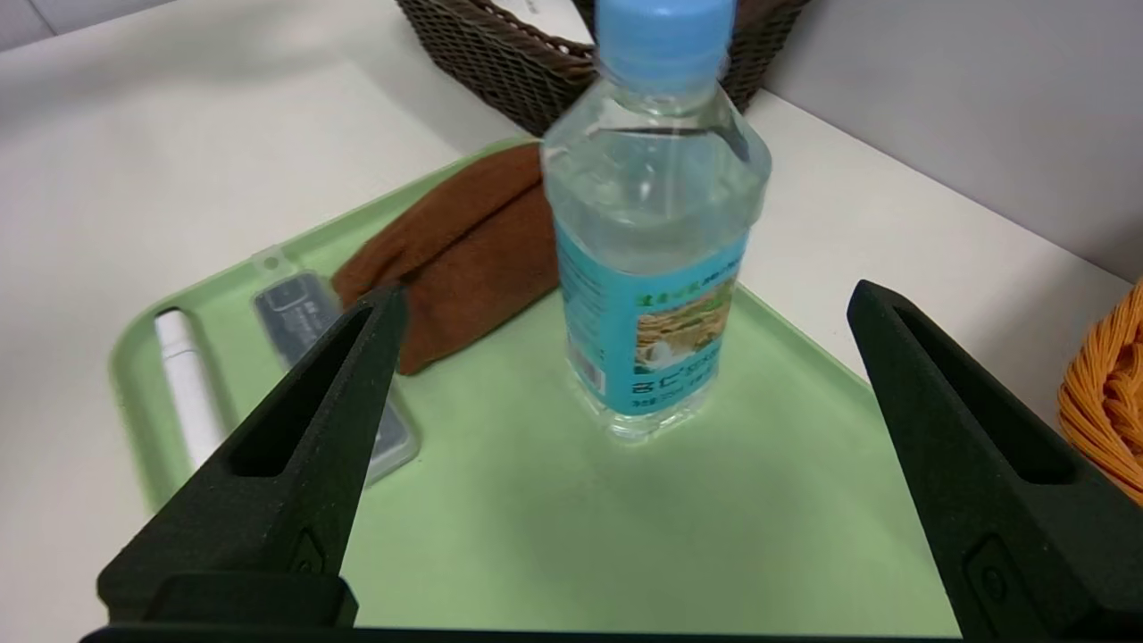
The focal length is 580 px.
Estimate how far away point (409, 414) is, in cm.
26.7
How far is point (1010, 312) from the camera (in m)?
0.303
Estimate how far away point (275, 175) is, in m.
0.383
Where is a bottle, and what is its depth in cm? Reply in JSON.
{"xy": [656, 157], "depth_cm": 15.1}
